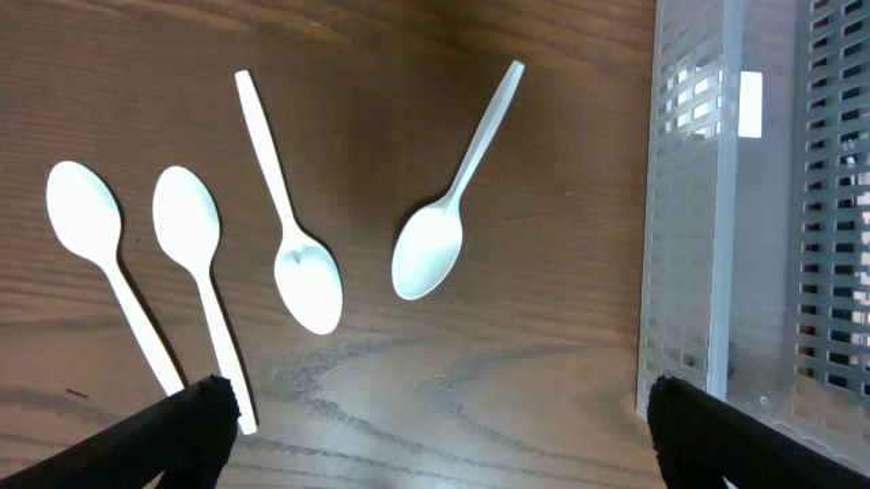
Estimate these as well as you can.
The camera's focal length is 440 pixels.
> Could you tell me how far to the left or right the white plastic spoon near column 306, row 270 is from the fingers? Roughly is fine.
Something like 81 millimetres to the left.
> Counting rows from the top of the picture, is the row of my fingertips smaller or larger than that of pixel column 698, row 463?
The row number is smaller for the fingertips.
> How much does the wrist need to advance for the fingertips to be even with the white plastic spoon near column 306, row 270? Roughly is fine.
167 millimetres from the fingertips.
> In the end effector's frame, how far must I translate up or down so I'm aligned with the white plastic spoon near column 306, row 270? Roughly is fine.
Move the gripper 62 millimetres down.
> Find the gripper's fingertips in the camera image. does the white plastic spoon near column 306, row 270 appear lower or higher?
The white plastic spoon near column 306, row 270 is higher in the camera image.
